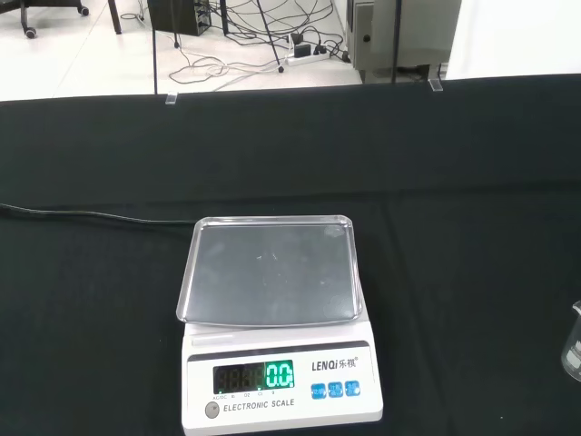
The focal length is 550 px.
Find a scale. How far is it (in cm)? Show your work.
Location: (279, 347)
Opposite edges: (185, 327), (367, 318)
Span in the image = √((367 - 185)² + (327 - 318)²) = 182 px
Actual span ≈ 18.2 cm
Depth = focal length × actual span / span in the image = 550 × 18.2 / 182 = 55.0 cm
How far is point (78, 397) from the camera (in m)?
0.557
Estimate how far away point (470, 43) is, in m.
2.038
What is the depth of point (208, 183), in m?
0.828
